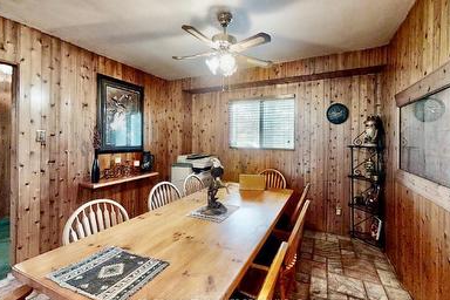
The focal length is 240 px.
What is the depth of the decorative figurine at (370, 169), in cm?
314.4
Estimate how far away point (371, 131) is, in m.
3.01
